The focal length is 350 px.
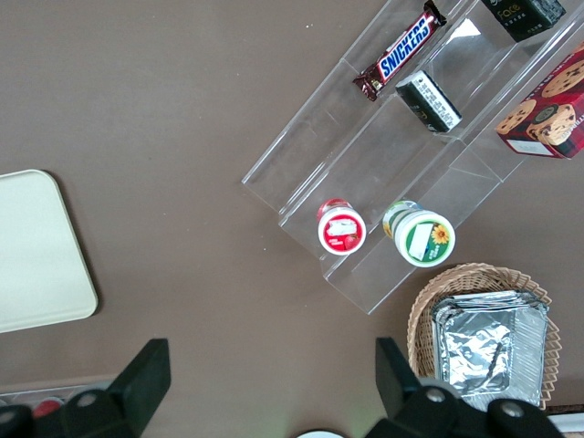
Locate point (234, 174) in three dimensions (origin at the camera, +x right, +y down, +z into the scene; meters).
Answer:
(-0.098, -0.072, 0.563)

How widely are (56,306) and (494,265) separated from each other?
2.516 feet

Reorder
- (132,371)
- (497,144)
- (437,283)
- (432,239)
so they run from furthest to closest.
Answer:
(437,283) → (497,144) → (432,239) → (132,371)

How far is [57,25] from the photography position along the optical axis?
51.6cm

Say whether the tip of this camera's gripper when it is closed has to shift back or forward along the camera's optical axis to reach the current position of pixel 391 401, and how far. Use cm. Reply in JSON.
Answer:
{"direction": "back", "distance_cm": 4.2}

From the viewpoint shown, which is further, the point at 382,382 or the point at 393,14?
the point at 393,14

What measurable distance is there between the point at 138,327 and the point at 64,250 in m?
0.183

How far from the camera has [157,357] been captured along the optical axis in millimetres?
125

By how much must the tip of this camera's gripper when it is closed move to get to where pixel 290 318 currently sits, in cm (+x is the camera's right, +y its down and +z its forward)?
(0.0, 12.1, 46.5)

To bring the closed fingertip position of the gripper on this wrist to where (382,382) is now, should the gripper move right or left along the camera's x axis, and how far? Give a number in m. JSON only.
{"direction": "right", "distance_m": 0.041}

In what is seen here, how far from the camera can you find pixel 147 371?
118 millimetres

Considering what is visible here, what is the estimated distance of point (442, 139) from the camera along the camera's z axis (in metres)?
0.451

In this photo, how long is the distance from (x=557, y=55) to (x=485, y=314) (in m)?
0.362

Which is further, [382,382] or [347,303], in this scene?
[347,303]

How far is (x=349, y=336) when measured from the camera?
0.626 m

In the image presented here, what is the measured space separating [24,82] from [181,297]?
417 mm

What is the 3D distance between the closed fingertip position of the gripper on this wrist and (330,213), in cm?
26.0

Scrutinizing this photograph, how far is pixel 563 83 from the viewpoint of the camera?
13.21 inches

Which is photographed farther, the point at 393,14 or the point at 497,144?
the point at 393,14

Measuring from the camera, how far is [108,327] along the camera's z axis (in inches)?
24.80

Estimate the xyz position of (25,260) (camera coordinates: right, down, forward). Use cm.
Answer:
(-46.9, 7.1, 60.2)

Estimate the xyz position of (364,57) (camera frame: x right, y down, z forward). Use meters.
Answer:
(0.101, -0.239, 0.518)

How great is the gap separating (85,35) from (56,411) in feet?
1.929

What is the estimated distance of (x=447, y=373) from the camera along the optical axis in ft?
1.834

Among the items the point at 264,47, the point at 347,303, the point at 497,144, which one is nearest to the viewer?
the point at 497,144

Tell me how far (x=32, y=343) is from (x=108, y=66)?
51.5 cm

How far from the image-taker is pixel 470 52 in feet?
1.667
